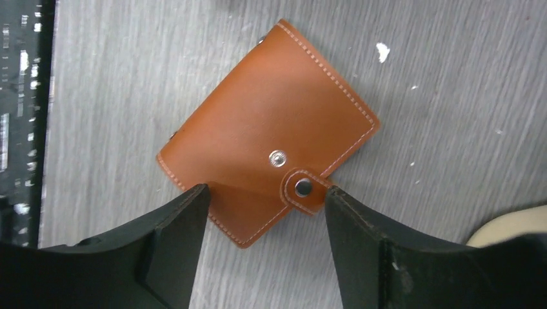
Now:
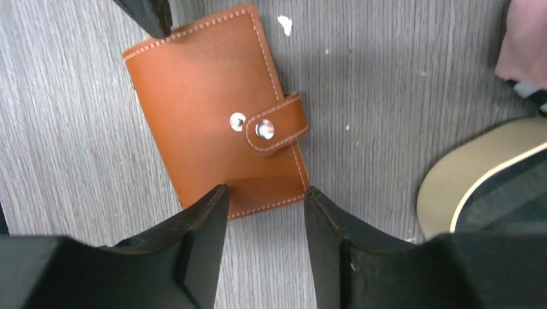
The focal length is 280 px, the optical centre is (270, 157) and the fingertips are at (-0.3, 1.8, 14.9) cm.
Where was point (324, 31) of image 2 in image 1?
[417, 66]
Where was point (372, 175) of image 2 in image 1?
[422, 216]
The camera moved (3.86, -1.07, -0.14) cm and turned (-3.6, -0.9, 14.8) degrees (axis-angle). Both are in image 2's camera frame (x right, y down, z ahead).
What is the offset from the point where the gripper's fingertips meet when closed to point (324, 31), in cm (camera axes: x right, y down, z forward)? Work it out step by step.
Same point in image 1: (417, 66)
Lens distortion: small
With the camera's turn undone = (417, 66) rotated by (3.6, 0.9, -14.8) degrees = (395, 9)
Shift in x = 395 − 324 = 71 px
Pixels from centre = 395 − 270 = 125 px
Depth = (focal length × move right − pixels from centre × move ahead) / shift = (280 × 3.86 − 125 × (-0.14)) / 71 = (1080.8 − (-17.5)) / 71 = 1098.3 / 71 = 15.5 cm
Right of the camera = (x − centre x) × depth / focal length = (324 − 270) × 15.5 / 280 = 3.0 cm
Down from the camera = (y − centre y) × depth / focal length = (31 − 157) × 15.5 / 280 = -7.0 cm
From the fingertips = (right, down, depth) − fingertips = (3.0, -7.0, 15.5) − (-0.3, 1.8, 14.9) = (3.3, -8.8, 0.6) cm
Is that point where the fingertips would close? no
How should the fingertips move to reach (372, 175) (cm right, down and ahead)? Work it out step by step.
Same point in image 1: (422, 216)
Lens distortion: small
With the camera's turn undone = (422, 216) rotated by (3.6, 0.9, -14.8) degrees = (434, 157)
Shift in x = 434 − 372 = 62 px
Pixels from centre = 434 − 270 = 164 px
Depth = (focal length × move right − pixels from centre × move ahead) / shift = (280 × 3.86 − 164 × (-0.14)) / 62 = (1080.8 − (-22.96)) / 62 = 1103.76 / 62 = 17.8 cm
Right of the camera = (x − centre x) × depth / focal length = (372 − 270) × 17.8 / 280 = 6.5 cm
Down from the camera = (y − centre y) × depth / focal length = (175 − 157) × 17.8 / 280 = 1.1 cm
From the fingertips = (right, down, depth) − fingertips = (6.5, 1.1, 17.8) − (-0.3, 1.8, 14.9) = (6.8, -0.7, 2.9) cm
Is that point where the fingertips would close? no
